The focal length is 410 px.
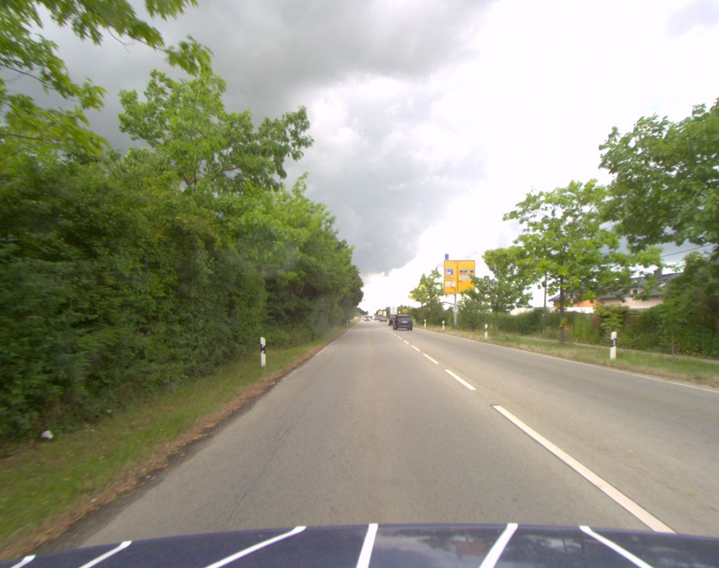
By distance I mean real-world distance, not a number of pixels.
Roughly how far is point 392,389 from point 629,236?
7550 millimetres

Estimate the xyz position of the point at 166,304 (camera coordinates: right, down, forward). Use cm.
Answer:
(-396, 45, 867)

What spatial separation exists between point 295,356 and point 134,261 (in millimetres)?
10020

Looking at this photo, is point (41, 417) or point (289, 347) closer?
point (41, 417)

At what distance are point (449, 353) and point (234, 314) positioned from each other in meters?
8.58

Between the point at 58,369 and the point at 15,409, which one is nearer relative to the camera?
the point at 15,409

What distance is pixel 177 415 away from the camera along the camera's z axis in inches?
277

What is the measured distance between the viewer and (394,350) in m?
18.3

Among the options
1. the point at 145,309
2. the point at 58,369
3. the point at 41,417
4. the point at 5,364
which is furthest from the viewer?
the point at 145,309

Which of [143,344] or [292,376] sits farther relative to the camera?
[292,376]

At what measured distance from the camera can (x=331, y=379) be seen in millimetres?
10650

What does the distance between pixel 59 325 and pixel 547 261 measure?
1722 cm

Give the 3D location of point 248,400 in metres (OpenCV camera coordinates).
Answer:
(-2.19, 2.33, 8.12)

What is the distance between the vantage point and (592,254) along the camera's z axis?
16.8 m

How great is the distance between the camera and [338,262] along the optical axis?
2465 cm

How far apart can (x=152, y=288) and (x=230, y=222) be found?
3.10m

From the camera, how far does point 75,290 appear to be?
231 inches

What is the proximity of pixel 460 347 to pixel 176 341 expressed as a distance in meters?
14.1

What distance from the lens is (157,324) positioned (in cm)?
825

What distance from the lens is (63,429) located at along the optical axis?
220 inches

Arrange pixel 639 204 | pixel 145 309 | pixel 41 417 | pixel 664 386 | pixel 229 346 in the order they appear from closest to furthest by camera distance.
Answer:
pixel 41 417 < pixel 145 309 < pixel 664 386 < pixel 639 204 < pixel 229 346

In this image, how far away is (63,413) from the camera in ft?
18.8

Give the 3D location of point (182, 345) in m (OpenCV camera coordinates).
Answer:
(-3.81, 1.37, 8.97)
